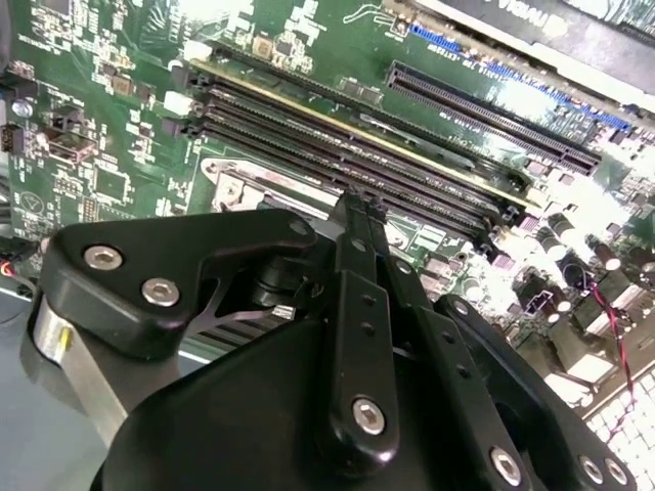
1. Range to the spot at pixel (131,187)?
Roughly 19.7 cm from the viewpoint.
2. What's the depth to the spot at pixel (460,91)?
It's roughly 15.4 cm from the lens.
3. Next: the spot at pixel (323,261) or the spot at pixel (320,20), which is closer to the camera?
The closer one is the spot at pixel (323,261).
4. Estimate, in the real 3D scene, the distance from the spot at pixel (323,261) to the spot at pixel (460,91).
It comes to 9.1 cm.
